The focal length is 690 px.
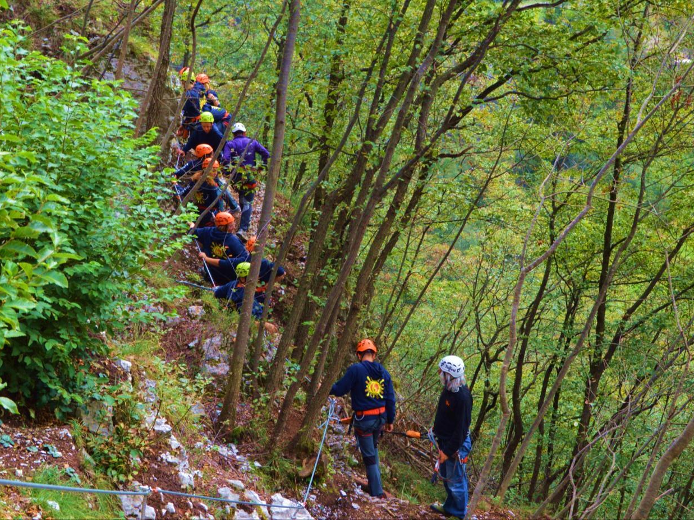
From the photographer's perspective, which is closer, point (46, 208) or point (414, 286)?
point (46, 208)

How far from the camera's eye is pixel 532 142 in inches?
492

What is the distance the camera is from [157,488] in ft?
19.2

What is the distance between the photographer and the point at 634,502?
7177mm

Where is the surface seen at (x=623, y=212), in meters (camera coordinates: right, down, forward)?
(5.46, -0.94, 13.46)

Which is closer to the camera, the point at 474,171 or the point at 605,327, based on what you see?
the point at 474,171

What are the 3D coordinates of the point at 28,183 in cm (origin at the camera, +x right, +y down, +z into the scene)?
(-174, -42, 387)

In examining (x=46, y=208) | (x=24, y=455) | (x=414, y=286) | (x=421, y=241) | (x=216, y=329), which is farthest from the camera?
(x=414, y=286)

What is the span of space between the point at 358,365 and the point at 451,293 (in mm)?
10735

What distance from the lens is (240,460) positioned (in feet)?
26.1

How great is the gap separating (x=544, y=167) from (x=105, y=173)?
9119 mm

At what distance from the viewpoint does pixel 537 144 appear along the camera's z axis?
1247cm

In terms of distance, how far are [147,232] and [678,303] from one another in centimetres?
1232

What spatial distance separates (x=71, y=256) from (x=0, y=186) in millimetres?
593

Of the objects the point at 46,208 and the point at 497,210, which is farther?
the point at 497,210

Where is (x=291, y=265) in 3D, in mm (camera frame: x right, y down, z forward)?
(-1046, 101, 13195)

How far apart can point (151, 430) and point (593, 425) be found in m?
9.89

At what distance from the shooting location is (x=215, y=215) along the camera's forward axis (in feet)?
36.1

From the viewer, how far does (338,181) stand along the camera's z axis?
12684mm

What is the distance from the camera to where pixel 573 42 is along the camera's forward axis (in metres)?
9.29

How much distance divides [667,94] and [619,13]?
4.02m

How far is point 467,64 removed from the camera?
8697 millimetres

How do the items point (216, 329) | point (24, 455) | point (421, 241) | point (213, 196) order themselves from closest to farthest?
point (24, 455)
point (216, 329)
point (213, 196)
point (421, 241)
